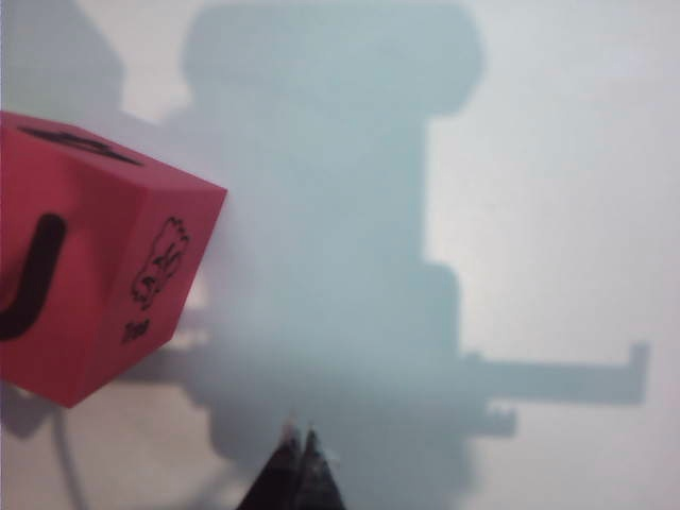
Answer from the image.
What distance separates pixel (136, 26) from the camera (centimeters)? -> 13.9 cm or so.
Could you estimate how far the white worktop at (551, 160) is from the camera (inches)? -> Around 5.3 in.
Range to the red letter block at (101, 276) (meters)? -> I'd estimate 0.096 m.
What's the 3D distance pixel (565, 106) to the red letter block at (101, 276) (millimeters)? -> Estimated: 123 mm.
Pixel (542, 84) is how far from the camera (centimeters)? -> The camera is 13.3 cm from pixel (542, 84).
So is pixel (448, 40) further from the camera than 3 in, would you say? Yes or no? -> Yes
